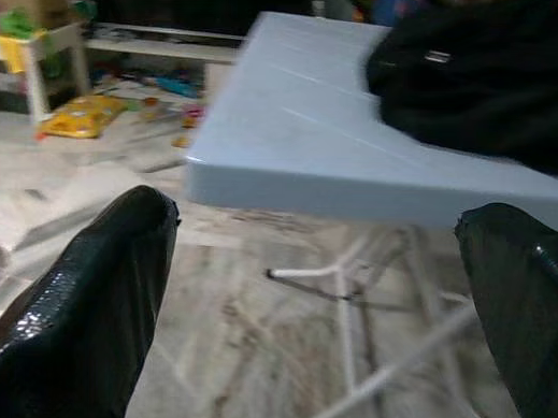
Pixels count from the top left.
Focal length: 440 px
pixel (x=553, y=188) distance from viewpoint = 41 centimetres
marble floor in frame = yes
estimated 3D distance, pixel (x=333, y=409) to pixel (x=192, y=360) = 36 centimetres
